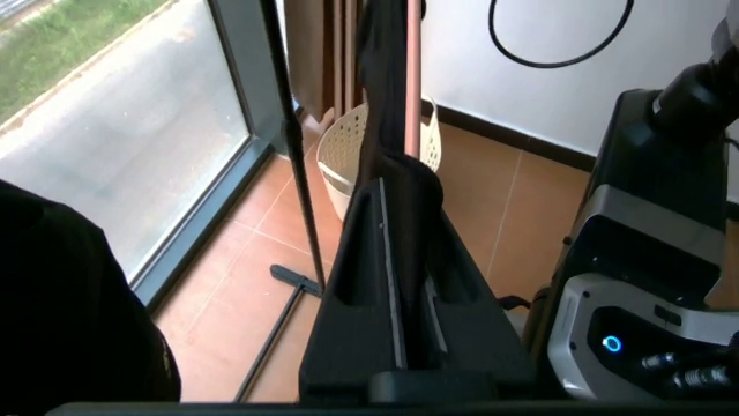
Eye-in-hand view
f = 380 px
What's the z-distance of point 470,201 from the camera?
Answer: 4.9 ft
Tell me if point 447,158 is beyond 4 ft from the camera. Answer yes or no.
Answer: yes
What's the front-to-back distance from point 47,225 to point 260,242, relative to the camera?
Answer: 3.4 ft
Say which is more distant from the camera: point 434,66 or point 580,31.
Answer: point 434,66
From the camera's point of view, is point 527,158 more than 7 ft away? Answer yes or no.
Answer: no
